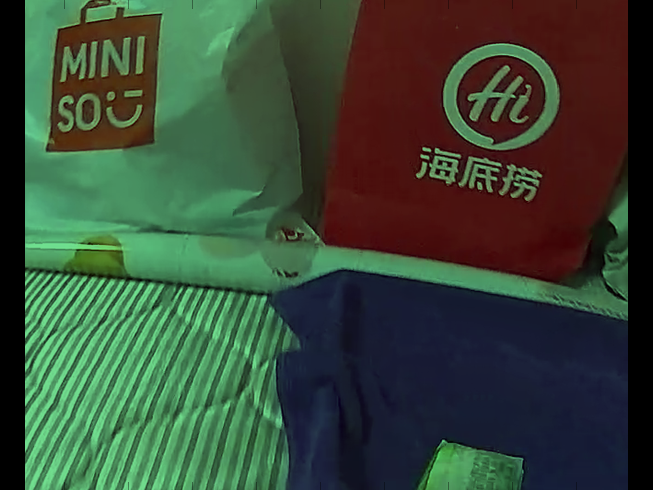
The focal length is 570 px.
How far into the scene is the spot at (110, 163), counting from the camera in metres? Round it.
0.37 m or so.
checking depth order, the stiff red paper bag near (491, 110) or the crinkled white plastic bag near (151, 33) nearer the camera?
The crinkled white plastic bag is nearer the lens.
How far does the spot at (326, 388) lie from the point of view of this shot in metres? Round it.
Around 0.28 m.
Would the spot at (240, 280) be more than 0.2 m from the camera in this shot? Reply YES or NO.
YES
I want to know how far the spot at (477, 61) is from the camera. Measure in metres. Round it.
0.39 m.
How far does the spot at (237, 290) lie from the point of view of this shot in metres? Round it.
0.41 m.
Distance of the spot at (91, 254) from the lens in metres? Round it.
I'd estimate 0.39 m.
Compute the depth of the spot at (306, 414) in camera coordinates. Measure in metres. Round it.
0.28 m from the camera.
